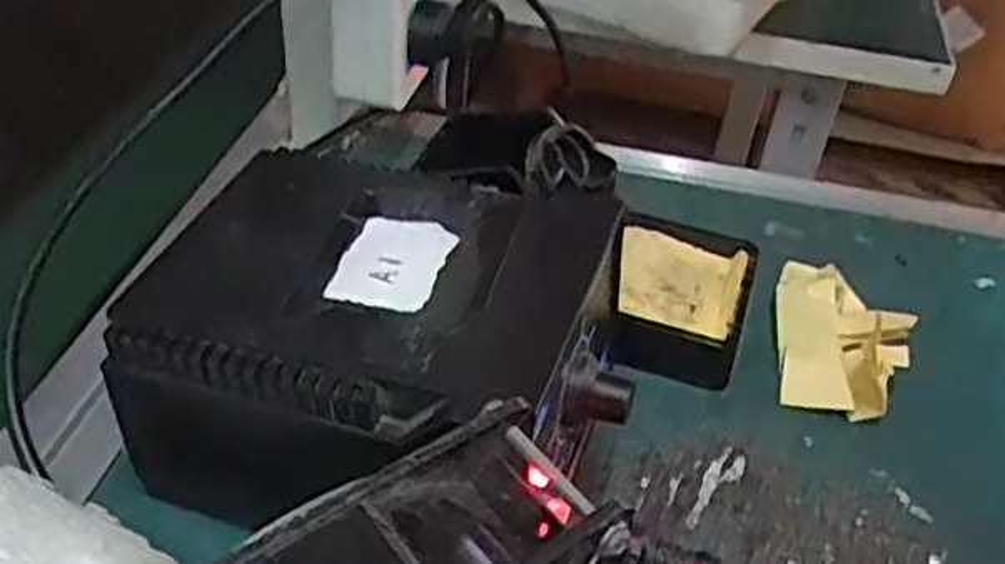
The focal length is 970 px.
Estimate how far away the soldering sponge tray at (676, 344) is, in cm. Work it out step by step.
Endpoints: (693, 226), (657, 375)
True size ≈ 6.5 cm
Apparent size = √((693 - 657)² + (375 - 226)²) = 153 px
Depth = focal length · true size / apparent size = 970 · 6.5 / 153 = 41.2 cm
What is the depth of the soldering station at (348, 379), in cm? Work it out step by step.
Endpoints: (106, 329), (570, 329)
True size ≈ 15.7 cm
Apparent size = 570 - 106 = 464 px
Depth = focal length · true size / apparent size = 970 · 15.7 / 464 = 32.8 cm
